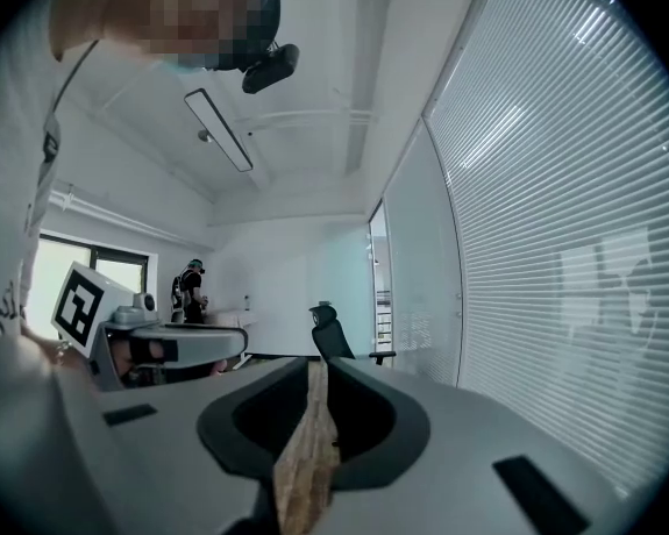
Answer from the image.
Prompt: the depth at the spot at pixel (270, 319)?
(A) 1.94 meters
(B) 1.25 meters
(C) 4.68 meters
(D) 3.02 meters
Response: D

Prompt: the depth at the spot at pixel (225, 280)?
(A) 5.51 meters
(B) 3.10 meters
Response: B

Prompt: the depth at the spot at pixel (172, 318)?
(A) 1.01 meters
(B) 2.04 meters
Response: B

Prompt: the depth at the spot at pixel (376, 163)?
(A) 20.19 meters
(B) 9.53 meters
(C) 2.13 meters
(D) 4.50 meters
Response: C

